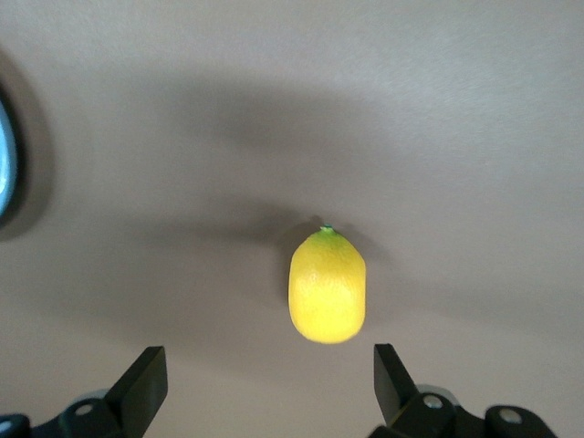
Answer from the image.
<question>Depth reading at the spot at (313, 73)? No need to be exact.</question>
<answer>It's about 10 inches away.</answer>
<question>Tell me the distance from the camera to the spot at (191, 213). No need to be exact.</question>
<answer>The spot at (191, 213) sits about 12 inches away.</answer>
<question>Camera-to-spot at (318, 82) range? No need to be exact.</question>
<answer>It's about 10 inches away.</answer>
